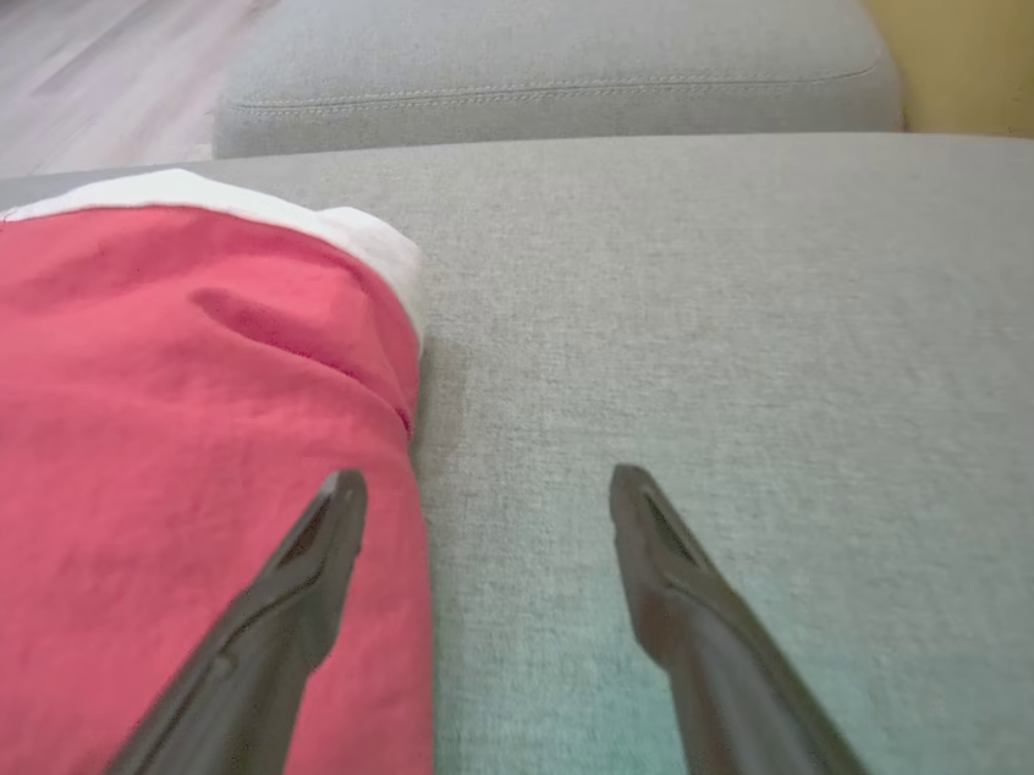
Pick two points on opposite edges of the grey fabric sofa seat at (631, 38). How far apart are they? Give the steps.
Actual span ≈ 50.4 cm
Endpoints: (241, 54), (873, 29)
Apparent span = √((873 - 241)² + (54 - 29)²) = 632 px
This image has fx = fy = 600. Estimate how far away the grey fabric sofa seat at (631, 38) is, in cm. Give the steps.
Distance = focal length × actual span / apparent span = 600 × 50.4 / 632 = 47.8 cm
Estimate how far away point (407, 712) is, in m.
0.124
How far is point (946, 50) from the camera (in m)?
0.417
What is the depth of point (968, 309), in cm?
20.3
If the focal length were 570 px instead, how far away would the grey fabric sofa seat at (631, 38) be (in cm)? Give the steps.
Distance = focal length × actual span / apparent span = 570 × 50.4 / 632 = 45.5 cm
